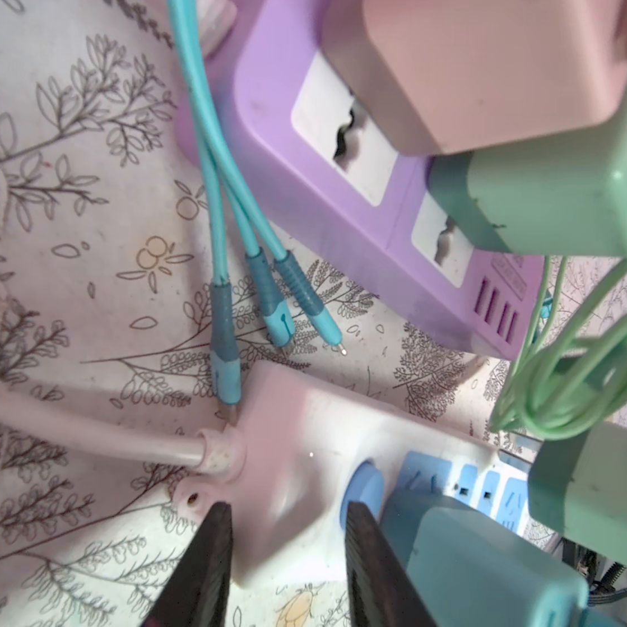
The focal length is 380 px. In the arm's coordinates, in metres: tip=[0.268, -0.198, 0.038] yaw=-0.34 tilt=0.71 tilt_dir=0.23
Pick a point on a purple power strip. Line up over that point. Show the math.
Purple power strip: at (473, 317)
Going straight down, the gripper lands at: (284, 522)
Gap right in the image ~ 0.085 m
Gap up in the image ~ 0.043 m
Image right, in the arm's axes = (cos(yaw), sin(yaw)) = (cos(-0.34), sin(-0.34)) = (0.943, -0.333)
Image up, in the arm's axes = (-sin(yaw), cos(yaw)) = (0.333, 0.943)
Move = gap right * image right + gap up * image up = 0.085 * (0.943, -0.333) + 0.043 * (0.333, 0.943) = (0.094, 0.012) m
Goal = tip + move = (0.268, -0.198) + (0.094, 0.012) = (0.362, -0.186) m
Distance to move = sqrt(0.094**2 + 0.012**2) = 0.095 m
Lined up already (within 0.02 m)? 0.095 >= 0.02, so no
